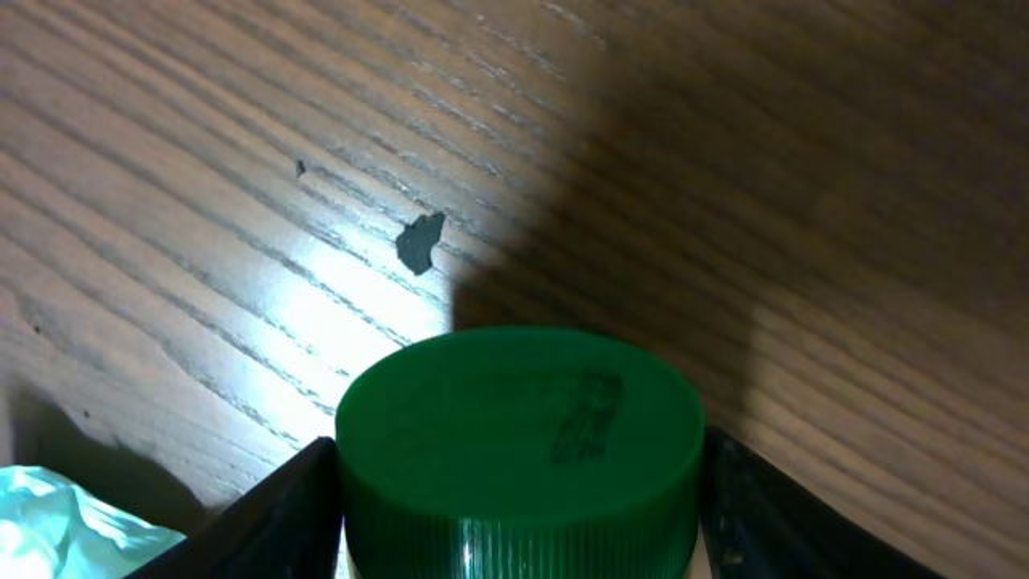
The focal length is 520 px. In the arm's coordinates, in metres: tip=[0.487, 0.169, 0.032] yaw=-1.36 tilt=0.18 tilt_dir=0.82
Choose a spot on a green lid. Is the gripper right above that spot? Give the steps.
Green lid: pixel (520, 431)
Where the gripper would land: (526, 378)
Error right in the image ≈ 0.002 m
Error up in the image ≈ 0.016 m, ignoring height (the point only appears below the landing spot because of the viewpoint)
Image right, in the arm's axes = (cos(yaw), sin(yaw)) = (cos(-1.36), sin(-1.36)) = (0.209, -0.978)
Image up, in the arm's axes = (-sin(yaw), cos(yaw)) = (0.978, 0.209)
Move = error right · image right + error up · image up = 0.002 · (0.209, -0.978) + 0.016 · (0.978, 0.209) = (0.016, 0.001) m
Target = tip + move = (0.487, 0.169) + (0.016, 0.001) = (0.503, 0.170) m
Length of the move = √(0.016² + 0.001²) = 0.016 m
Lined up (within 0.02 m)? 0.016 < 0.02, so yes
